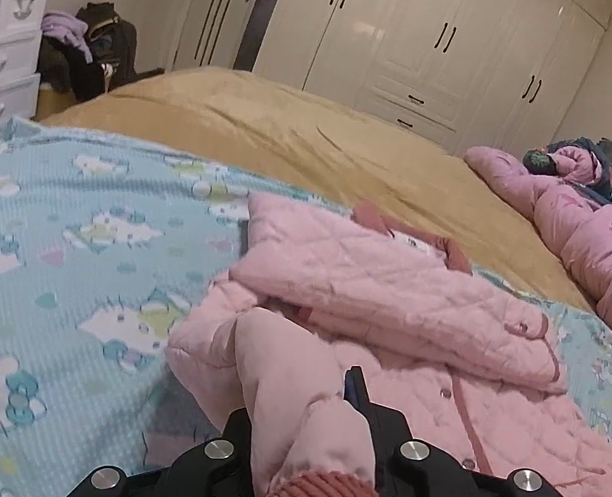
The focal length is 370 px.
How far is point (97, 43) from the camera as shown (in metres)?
1.579

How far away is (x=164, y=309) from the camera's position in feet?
1.138

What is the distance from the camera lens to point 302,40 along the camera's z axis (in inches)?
92.54

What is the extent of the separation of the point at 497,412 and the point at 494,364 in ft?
0.196

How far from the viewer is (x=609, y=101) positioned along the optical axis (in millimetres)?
1882

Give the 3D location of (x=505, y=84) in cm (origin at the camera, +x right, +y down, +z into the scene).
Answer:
(148.8, -129.0, 234.3)

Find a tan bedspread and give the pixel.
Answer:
[316, 142]

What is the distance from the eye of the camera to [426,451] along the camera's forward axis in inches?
2.84

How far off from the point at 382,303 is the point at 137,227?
1.025 feet

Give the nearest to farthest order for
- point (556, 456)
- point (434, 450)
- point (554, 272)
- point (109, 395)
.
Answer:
point (434, 450)
point (109, 395)
point (556, 456)
point (554, 272)

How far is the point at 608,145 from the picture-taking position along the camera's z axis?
5.526 feet

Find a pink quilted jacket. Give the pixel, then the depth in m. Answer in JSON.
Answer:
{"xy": [436, 329], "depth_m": 0.371}

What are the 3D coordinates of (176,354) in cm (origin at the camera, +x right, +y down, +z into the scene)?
(-5.9, 4.7, 15.7)

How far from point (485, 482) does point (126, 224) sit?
469 mm

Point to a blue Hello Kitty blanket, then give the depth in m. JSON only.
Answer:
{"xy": [14, 280], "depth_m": 0.294}

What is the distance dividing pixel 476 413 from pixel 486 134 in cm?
276.9

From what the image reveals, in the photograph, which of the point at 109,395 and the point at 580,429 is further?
the point at 580,429

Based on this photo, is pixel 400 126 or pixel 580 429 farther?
pixel 400 126

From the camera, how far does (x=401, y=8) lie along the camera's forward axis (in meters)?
2.158

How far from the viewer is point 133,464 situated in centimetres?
21.7
